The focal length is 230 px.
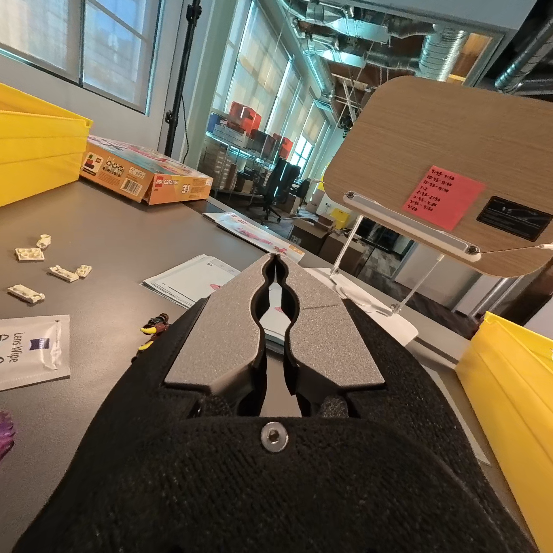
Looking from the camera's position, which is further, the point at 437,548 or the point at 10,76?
the point at 10,76

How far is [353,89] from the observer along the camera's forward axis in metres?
4.979

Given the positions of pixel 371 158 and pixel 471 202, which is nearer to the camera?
pixel 471 202

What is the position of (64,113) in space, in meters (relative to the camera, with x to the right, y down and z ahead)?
(-0.336, -0.258, 0.368)

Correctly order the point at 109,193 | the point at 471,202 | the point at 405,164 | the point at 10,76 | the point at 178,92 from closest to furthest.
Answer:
the point at 471,202, the point at 405,164, the point at 109,193, the point at 178,92, the point at 10,76

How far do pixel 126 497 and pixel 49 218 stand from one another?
0.359 metres

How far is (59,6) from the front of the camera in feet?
6.430

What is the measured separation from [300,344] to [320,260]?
53.6 centimetres

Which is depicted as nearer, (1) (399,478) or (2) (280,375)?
(1) (399,478)

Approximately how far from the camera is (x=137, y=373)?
0.068m

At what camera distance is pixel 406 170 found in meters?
0.377

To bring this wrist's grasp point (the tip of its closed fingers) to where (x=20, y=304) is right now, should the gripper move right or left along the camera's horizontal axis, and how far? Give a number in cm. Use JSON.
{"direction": "left", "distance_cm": 18.9}

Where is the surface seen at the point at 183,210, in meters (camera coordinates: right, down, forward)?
(-0.202, -0.144, 0.504)

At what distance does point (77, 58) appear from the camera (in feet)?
7.221

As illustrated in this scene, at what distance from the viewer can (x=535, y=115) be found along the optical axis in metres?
0.317

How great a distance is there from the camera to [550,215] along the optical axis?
0.985ft

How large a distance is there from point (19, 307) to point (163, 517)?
0.213 meters

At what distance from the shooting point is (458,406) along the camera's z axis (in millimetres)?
284

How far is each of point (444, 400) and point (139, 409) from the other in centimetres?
7.9

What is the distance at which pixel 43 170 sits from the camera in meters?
0.306

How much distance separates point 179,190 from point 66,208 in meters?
0.228

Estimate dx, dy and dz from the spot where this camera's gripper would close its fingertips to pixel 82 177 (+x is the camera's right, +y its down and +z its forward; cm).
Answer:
(-35.9, -17.0, 27.6)

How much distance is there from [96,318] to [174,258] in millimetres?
143

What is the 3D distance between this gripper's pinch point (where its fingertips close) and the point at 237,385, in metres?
0.097

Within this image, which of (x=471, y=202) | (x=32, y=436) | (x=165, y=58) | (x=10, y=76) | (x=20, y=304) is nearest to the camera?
(x=32, y=436)

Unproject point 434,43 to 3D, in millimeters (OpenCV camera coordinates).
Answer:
(1918, -2832, 2821)

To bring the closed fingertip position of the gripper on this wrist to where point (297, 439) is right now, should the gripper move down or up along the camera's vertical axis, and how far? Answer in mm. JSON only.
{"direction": "down", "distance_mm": 49}
